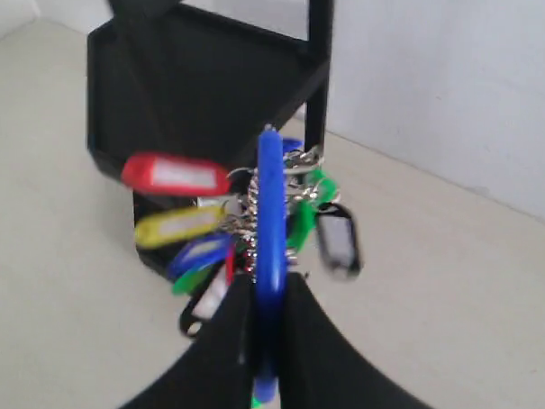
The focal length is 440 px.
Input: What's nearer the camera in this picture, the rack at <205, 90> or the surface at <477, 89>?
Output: the rack at <205, 90>
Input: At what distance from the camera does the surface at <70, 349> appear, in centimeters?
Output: 42.7 centimeters
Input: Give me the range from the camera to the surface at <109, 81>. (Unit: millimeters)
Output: 387 millimeters
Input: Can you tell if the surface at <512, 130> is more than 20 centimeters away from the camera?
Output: yes
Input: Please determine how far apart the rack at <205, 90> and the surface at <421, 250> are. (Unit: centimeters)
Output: 28.7 centimeters
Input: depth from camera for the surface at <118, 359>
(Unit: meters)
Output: 0.421 meters
